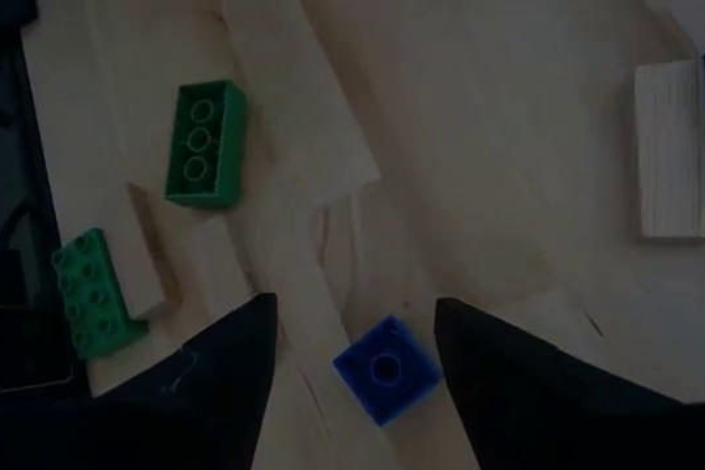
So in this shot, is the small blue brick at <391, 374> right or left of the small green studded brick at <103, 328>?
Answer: right
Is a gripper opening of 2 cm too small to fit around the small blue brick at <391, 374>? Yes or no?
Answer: yes
